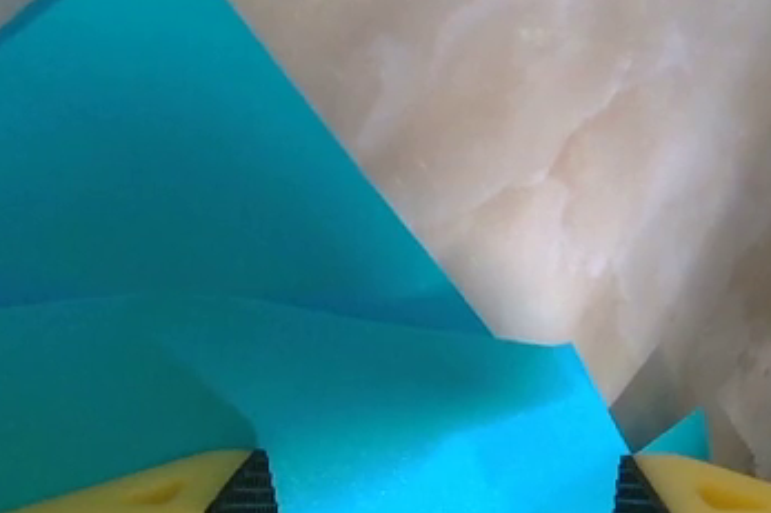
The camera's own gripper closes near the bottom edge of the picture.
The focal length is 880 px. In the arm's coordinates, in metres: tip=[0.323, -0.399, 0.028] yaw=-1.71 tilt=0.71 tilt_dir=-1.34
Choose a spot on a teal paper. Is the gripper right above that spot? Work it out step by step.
Teal paper: pixel (443, 460)
Going straight down, the gripper lands at: (392, 459)
Error right in the picture ≈ 0.007 m
Error up in the picture ≈ -0.003 m
Picture right, in the arm's axes = (cos(yaw), sin(yaw)) = (cos(-1.71), sin(-1.71)) = (-0.139, -0.990)
Picture up, in the arm's axes = (-sin(yaw), cos(yaw)) = (0.990, -0.139)
Move = error right × picture right + error up × picture up = 0.007 × (-0.139, -0.990) + (-0.003) × (0.990, -0.139) = (-0.004, -0.007) m
Goal = tip + move = (0.323, -0.399) + (-0.004, -0.007) = (0.319, -0.406) m
Length of the move = √((-0.004)² + (-0.007)²) = 0.008 m
Lined up (within 0.02 m)? 0.008 < 0.02, so yes
